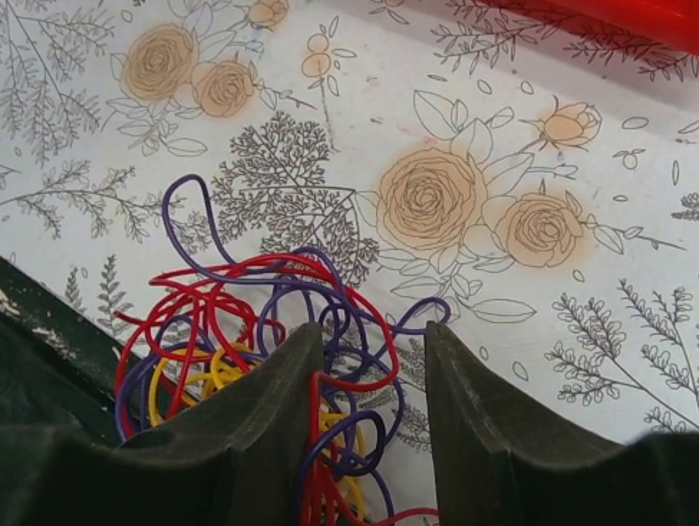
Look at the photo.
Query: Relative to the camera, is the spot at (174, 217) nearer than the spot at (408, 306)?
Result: No
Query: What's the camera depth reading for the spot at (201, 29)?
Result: Around 0.259m
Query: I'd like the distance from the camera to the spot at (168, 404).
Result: Around 0.219m
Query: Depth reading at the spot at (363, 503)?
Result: Around 0.189m
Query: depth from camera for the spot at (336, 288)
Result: Around 0.203m
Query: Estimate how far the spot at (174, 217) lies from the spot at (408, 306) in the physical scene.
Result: Around 0.109m
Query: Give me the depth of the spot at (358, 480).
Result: Around 0.192m
